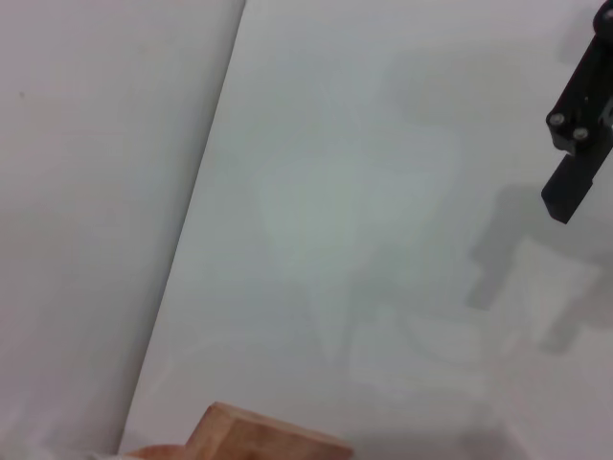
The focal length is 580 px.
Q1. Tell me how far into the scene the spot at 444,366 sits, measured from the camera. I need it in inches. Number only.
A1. 13

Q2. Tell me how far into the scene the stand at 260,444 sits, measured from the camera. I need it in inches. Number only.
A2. 10

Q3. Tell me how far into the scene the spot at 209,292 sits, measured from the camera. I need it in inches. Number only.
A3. 17

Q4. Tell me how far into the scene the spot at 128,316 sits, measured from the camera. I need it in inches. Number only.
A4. 17

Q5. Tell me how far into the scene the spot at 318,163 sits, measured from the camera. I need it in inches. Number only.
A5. 17

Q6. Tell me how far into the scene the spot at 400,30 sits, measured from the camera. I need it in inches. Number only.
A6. 18

